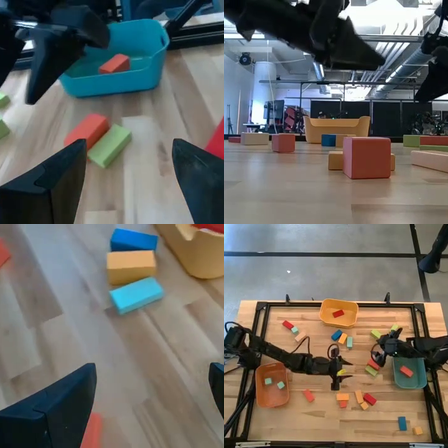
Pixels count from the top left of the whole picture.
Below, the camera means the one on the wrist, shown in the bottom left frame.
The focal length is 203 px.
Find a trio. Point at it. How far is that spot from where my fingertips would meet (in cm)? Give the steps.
Where the fingertips would meet: at (155, 371), depth ≈ 10.9 cm
Trio: at (133, 267), depth ≈ 24.7 cm
Forward = object depth − fingertip depth = 24.7 − 10.9 = 13.8 cm
Right of the fingertips ≈ -1.3 cm
Down from the fingertips ≈ -10.3 cm
Straight-line distance = √(forward² + right² + down²) = √(13.8² + (-1.3)² + (-10.3)²) = 17.3 cm
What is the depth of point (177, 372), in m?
0.220
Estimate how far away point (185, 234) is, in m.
0.247
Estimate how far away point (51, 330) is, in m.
0.235
